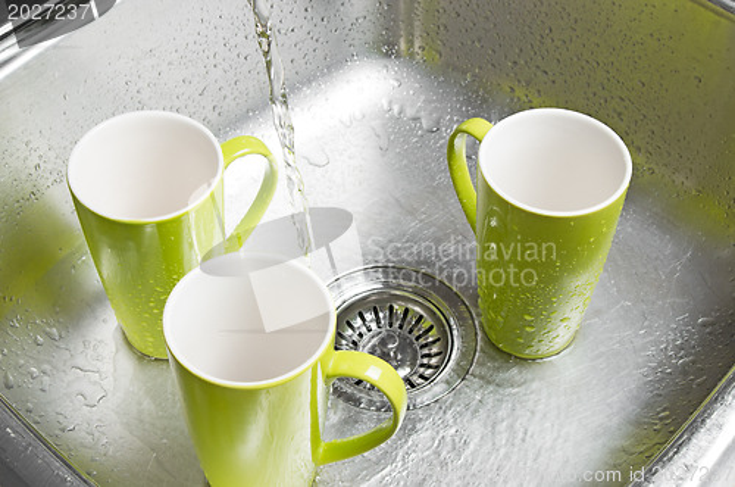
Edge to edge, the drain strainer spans 108 mm.
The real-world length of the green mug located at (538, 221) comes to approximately 151 mm.
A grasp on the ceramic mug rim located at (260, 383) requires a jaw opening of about 89 mm.
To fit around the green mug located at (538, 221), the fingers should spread 92 mm.
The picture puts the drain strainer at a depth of 916 mm.
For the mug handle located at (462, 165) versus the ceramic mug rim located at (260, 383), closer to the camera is the ceramic mug rim.
